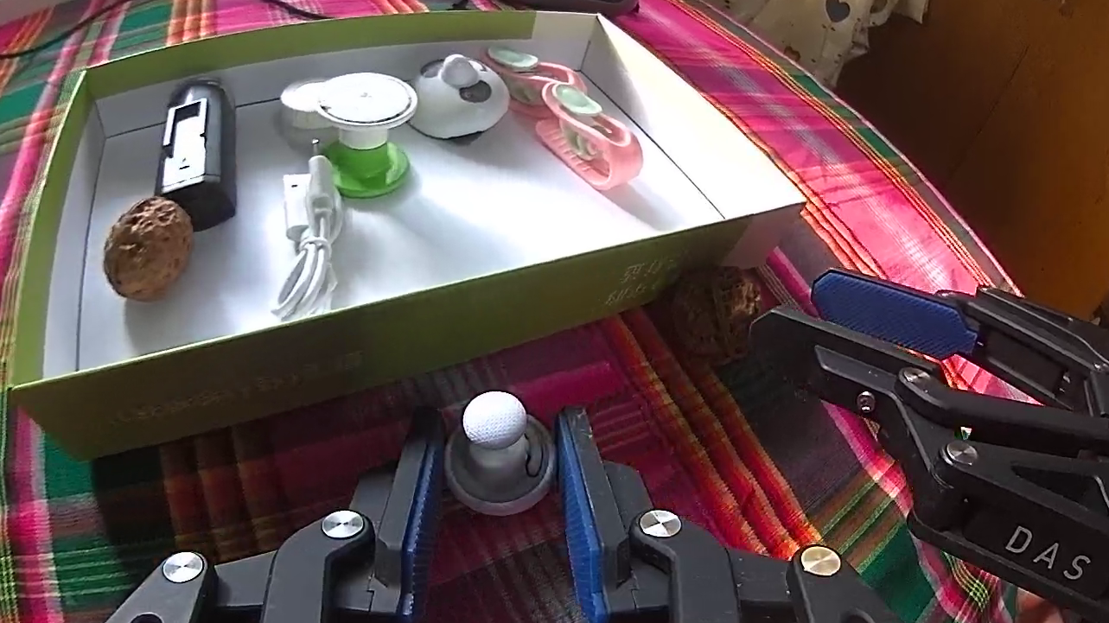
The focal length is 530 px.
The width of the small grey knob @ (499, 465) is 2.6 cm.
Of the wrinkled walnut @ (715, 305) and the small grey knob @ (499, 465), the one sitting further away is the wrinkled walnut.
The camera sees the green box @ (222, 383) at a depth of 10.1 cm.
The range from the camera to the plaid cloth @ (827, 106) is 34.5 cm.
